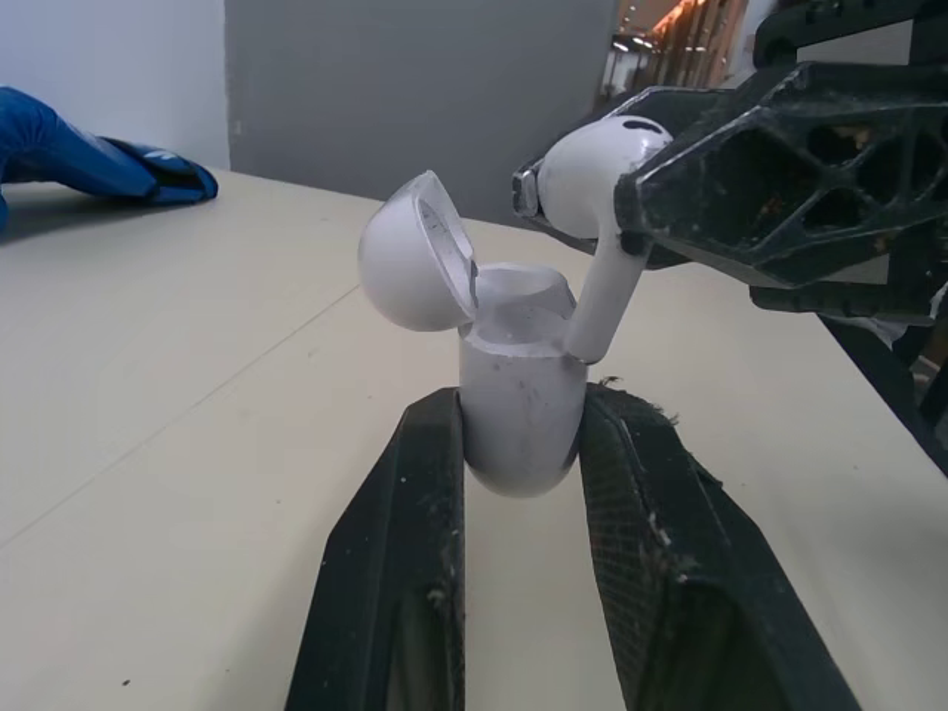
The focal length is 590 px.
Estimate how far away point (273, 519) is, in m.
0.23
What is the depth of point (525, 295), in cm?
8.3
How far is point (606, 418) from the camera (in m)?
0.08
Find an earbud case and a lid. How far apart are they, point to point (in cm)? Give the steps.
Earbud case: at (517, 378), depth ≈ 8.1 cm
Lid: at (412, 256), depth ≈ 7.7 cm
Difference in the image plane ≈ 2.1 cm
Depth difference = 8.1 − 7.7 = 0.4 cm
Distance = √(difference in the image plane² + depth difference²) = √(2.1² + 0.4²) = 2.1 cm
